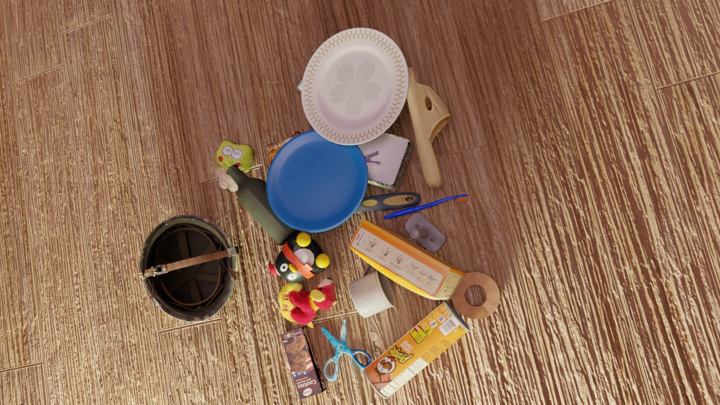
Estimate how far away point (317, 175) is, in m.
1.078
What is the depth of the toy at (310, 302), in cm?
110.7
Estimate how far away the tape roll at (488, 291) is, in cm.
103.8
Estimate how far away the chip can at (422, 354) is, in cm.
103.1
